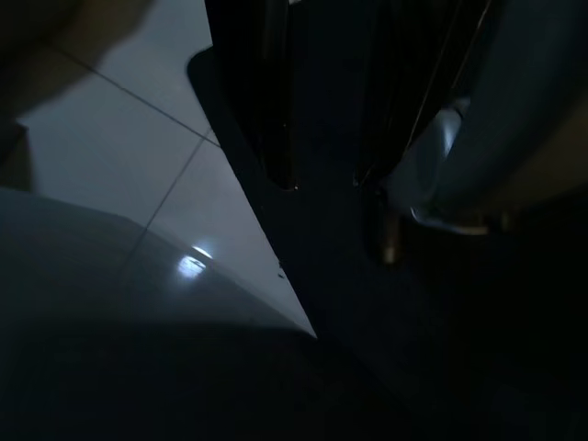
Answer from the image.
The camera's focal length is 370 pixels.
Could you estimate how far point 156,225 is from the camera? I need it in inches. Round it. Approx. 27 inches
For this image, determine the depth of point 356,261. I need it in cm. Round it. Approx. 64 centimeters
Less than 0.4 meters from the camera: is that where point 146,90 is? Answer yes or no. No
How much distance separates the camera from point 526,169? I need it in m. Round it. Approx. 0.20 meters
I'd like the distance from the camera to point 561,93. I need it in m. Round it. Approx. 0.16 meters
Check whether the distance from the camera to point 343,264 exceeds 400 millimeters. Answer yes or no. Yes
